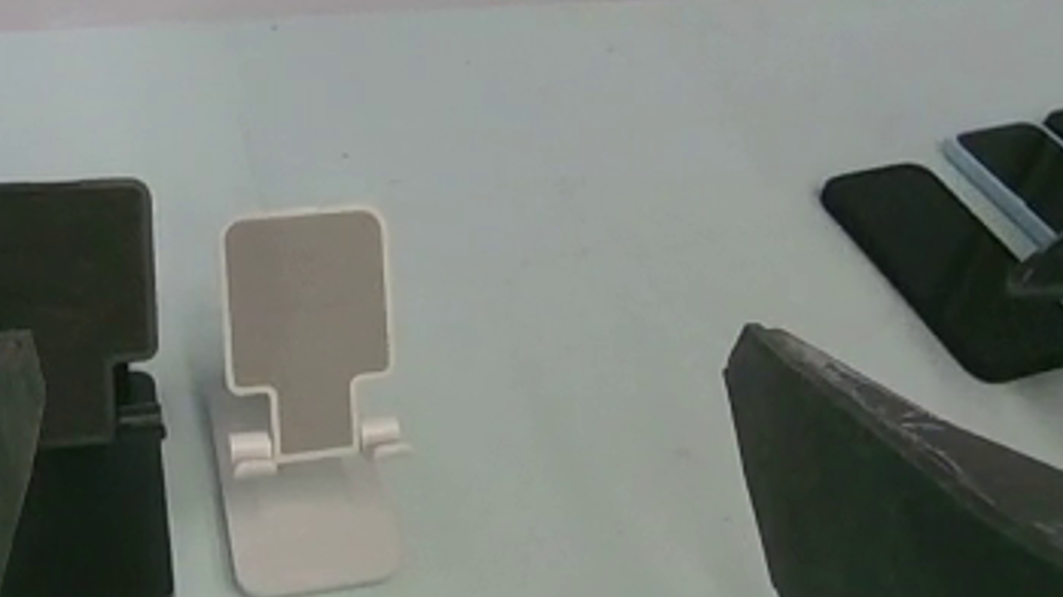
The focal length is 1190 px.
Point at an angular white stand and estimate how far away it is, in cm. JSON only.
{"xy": [306, 275], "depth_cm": 44.6}
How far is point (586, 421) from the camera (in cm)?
54.0
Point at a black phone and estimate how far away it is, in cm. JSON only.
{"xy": [900, 214], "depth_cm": 66.7}
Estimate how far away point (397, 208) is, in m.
0.634
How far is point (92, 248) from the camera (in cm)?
43.1
